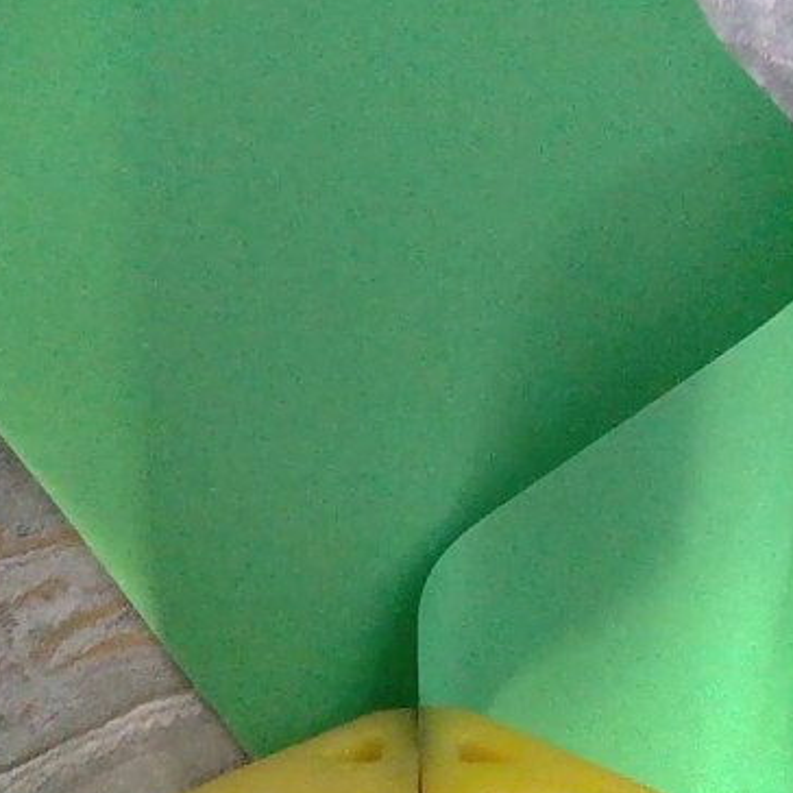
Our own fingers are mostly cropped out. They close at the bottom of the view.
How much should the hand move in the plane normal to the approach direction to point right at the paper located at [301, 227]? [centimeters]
1.2 cm to the left, 5.4 cm up.
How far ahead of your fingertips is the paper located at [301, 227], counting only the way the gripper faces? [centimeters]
Approximately 1.8 cm.
